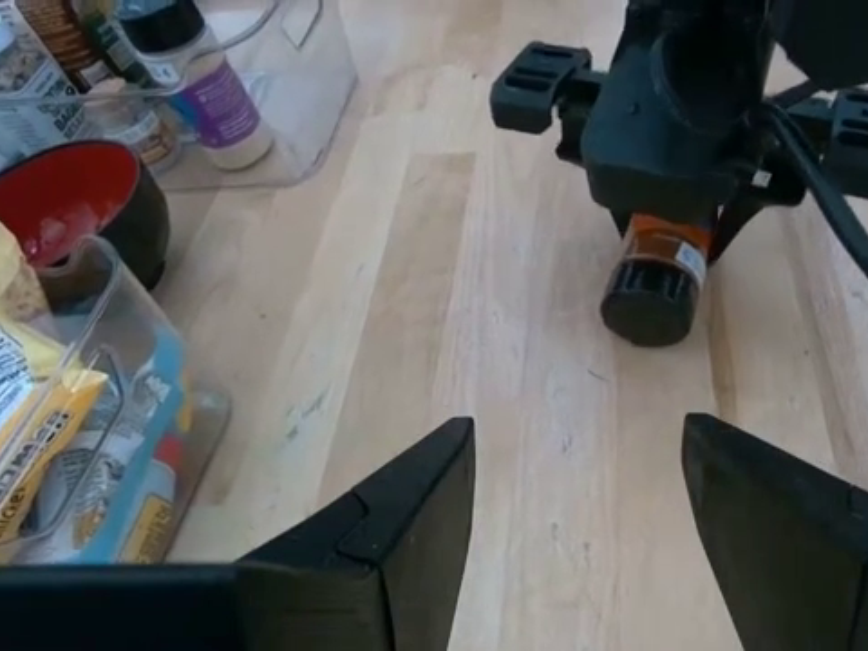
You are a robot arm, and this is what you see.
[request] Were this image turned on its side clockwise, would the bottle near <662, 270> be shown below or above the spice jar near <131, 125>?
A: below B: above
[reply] A
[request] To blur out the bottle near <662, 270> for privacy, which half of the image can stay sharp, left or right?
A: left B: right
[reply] A
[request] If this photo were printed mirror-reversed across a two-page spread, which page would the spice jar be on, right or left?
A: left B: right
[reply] B
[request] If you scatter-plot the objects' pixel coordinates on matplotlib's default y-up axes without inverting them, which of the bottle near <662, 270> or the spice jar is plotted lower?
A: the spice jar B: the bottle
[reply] A
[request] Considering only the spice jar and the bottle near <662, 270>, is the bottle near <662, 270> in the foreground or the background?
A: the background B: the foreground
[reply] B
